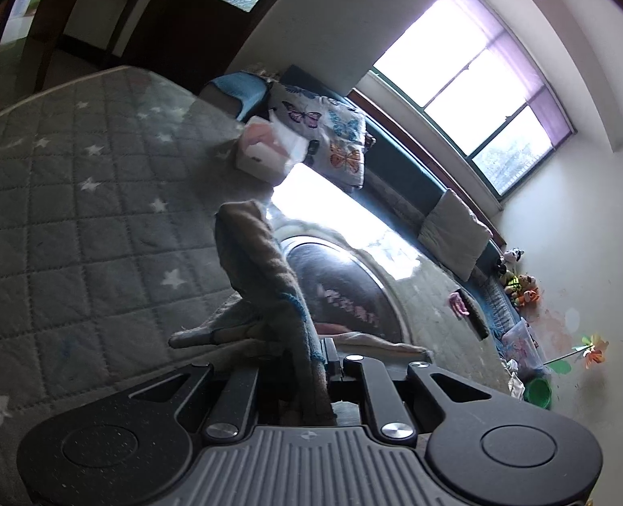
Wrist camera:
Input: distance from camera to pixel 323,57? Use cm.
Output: 165.9 cm
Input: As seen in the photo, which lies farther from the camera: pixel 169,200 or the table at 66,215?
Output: Pixel 169,200
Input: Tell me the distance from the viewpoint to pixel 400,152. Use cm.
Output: 188.1 cm
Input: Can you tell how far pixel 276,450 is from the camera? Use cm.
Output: 5.1 cm
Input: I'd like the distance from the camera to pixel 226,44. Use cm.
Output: 165.4 cm
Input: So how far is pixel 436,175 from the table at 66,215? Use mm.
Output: 2506 mm
